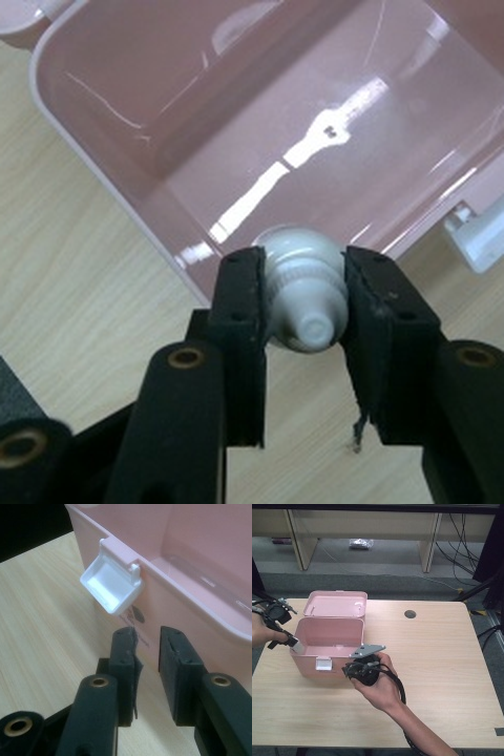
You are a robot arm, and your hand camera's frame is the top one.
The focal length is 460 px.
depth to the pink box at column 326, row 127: 29.2 cm
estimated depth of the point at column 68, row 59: 19.6 cm
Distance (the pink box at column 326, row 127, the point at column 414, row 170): 6.3 cm
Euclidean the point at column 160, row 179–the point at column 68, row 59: 11.1 cm
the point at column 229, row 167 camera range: 29.8 cm
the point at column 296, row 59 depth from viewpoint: 29.7 cm
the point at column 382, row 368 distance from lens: 7.3 cm
